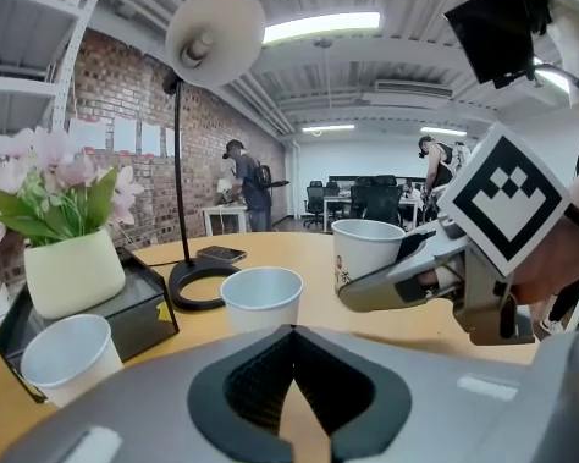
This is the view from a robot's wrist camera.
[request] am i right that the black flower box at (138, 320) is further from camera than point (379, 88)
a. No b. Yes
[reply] a
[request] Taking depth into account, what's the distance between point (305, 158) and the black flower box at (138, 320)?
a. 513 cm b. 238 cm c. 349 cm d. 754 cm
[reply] a
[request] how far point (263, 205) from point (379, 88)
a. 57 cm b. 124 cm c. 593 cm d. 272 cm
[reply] d
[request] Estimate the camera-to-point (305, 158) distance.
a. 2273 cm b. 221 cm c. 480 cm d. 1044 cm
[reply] c
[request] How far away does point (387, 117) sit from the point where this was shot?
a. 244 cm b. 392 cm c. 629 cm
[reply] b
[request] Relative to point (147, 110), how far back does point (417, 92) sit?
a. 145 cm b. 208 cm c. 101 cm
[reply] c
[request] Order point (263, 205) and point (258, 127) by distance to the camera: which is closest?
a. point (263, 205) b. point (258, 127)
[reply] a
